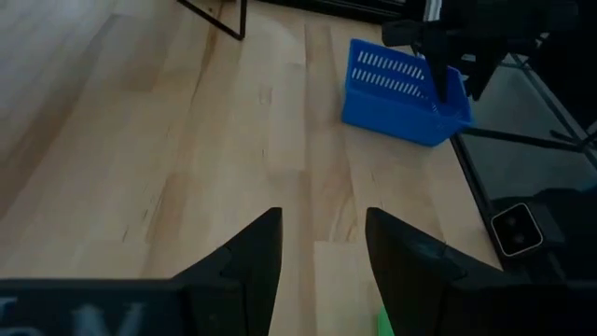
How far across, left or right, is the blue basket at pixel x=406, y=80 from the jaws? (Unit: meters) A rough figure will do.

Right 0.14 m

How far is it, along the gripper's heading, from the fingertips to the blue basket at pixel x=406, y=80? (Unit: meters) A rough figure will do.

0.34 m

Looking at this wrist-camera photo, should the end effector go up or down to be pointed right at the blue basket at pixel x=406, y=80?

Up

